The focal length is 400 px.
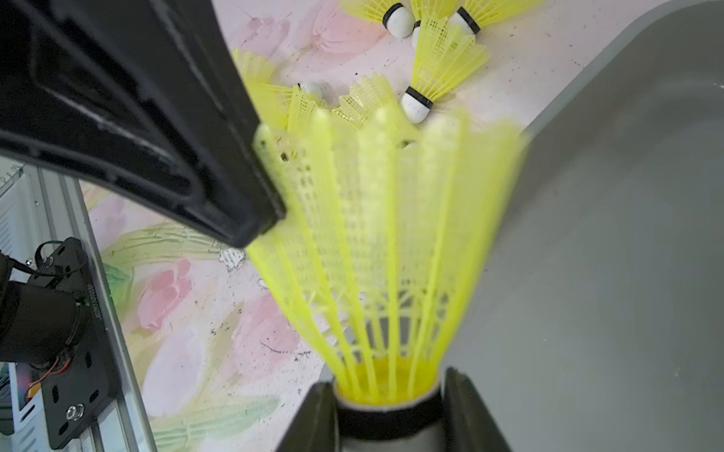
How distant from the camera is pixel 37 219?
20.80 inches

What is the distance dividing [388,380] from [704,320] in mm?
220

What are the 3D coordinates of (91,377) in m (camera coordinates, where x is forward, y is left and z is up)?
(0.385, 0.239, -0.122)

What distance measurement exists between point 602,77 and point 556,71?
0.261 feet

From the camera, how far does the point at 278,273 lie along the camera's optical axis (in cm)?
9.2

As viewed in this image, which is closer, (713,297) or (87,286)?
(713,297)

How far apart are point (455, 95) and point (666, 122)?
151 mm

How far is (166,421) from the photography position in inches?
13.72

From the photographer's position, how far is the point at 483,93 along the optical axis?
0.312m

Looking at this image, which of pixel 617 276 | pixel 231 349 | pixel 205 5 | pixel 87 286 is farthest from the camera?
pixel 87 286

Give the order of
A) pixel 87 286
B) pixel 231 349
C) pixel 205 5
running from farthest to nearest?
pixel 87 286
pixel 231 349
pixel 205 5

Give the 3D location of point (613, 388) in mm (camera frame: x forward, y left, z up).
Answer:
(222, -140, -83)

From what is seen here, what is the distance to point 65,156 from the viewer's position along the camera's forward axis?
0.272 ft

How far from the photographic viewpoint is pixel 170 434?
0.342 m

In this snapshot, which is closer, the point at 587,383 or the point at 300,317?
the point at 300,317

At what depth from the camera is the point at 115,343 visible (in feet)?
1.312

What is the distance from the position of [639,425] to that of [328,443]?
20.7 centimetres

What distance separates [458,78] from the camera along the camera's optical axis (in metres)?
0.310

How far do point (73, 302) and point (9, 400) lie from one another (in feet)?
0.343

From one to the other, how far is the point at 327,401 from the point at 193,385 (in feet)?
0.981

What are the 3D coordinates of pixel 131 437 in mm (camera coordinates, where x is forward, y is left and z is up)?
(358, 188, -159)

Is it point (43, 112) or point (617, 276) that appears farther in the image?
point (617, 276)

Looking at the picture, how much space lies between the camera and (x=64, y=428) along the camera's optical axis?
0.379 metres
